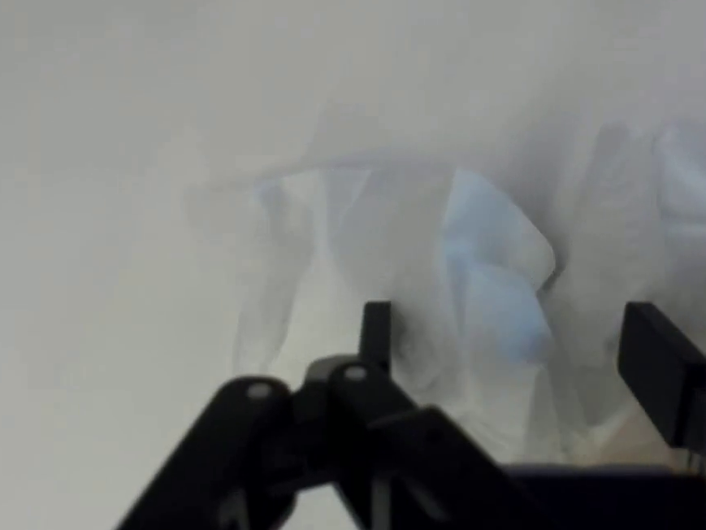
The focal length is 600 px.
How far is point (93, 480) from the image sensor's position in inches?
8.23

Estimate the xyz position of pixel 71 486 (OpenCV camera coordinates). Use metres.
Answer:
(-0.095, 0.075, 0.210)

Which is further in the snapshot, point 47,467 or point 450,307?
point 47,467

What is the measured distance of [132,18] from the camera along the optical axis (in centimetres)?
20.1

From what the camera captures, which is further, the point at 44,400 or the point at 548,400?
the point at 44,400

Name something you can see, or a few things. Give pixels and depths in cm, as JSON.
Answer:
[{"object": "cloth", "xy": [497, 275], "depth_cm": 18.0}]

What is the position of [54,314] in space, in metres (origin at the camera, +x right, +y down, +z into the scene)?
(-0.099, 0.017, 0.207)

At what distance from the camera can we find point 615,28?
19.3 cm

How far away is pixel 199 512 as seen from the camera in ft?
0.282

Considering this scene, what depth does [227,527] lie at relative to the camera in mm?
87

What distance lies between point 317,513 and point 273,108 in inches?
5.21

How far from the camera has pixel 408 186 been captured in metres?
0.191

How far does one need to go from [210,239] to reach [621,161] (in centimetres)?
14.0

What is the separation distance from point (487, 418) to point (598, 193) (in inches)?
3.28

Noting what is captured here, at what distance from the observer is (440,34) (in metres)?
0.196

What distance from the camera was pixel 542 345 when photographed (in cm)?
17.7

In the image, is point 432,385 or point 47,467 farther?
point 47,467
